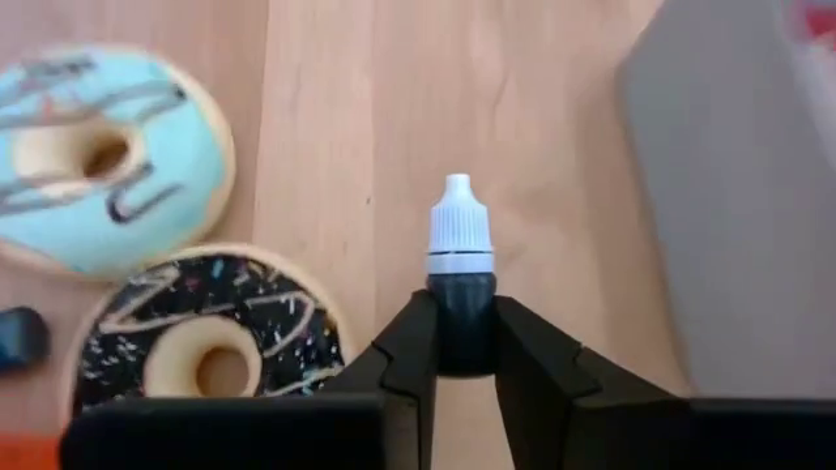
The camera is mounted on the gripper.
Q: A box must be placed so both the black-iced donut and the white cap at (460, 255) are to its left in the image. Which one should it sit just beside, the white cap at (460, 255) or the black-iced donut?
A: the white cap
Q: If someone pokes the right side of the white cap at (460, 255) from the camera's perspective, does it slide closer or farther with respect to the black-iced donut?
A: closer
